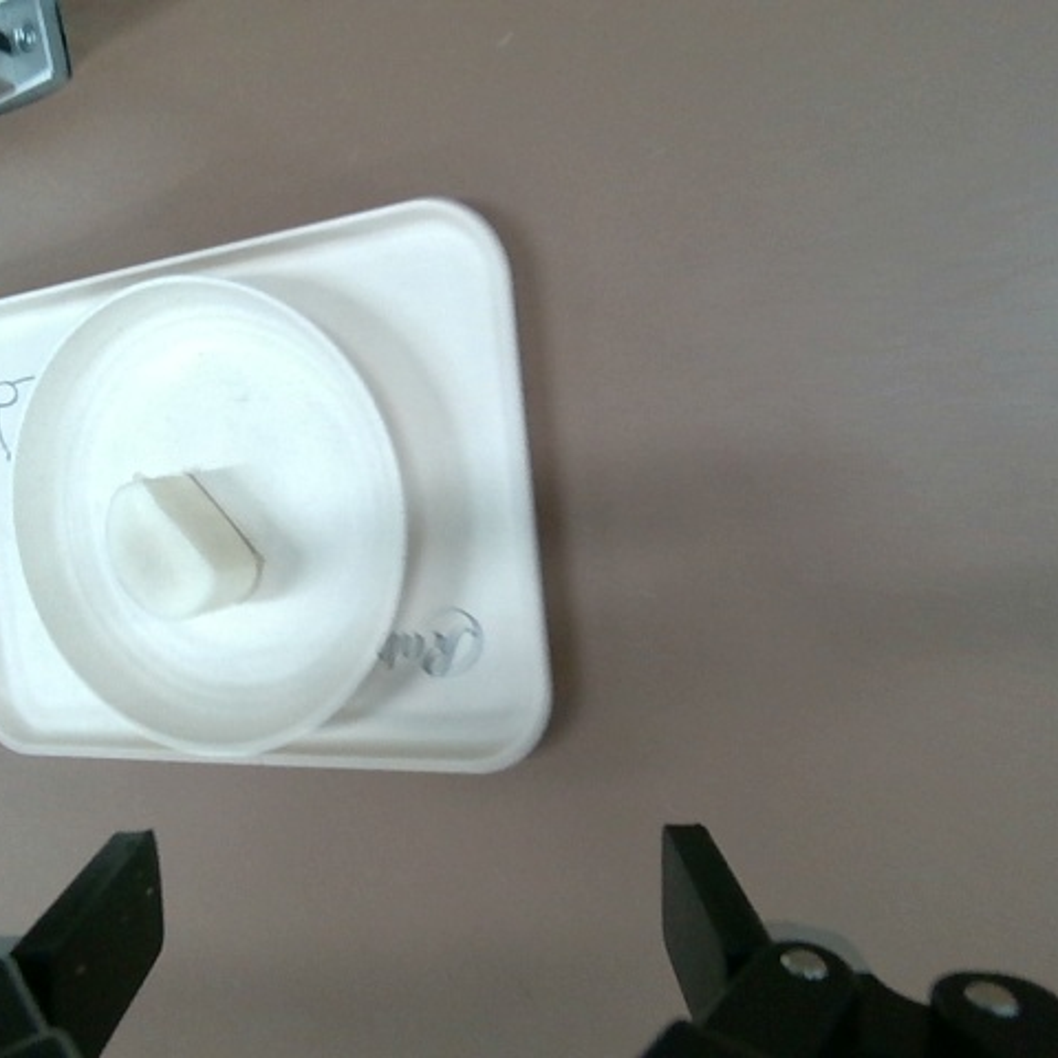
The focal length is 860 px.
Q1. distance camera the plate
(1) 0.351 meters
(2) 0.531 meters
(3) 0.232 meters
A1. (1)

Q2. need width of the bun
(1) 0.111 meters
(2) 0.165 meters
(3) 0.050 meters
(4) 0.075 meters
A2. (3)

Q3. What's the distance from my viewpoint to the bun?
(1) 0.155 meters
(2) 0.750 meters
(3) 0.341 meters
A3. (3)

Q4. Estimate the true distance between the tray at x=477, y=329 and the bun at x=186, y=545.
(1) 0.460 meters
(2) 0.143 meters
(3) 0.080 meters
(4) 0.257 meters
A4. (2)

Q5. What distance separates the tray from the camera?
(1) 0.323 meters
(2) 0.170 meters
A5. (1)

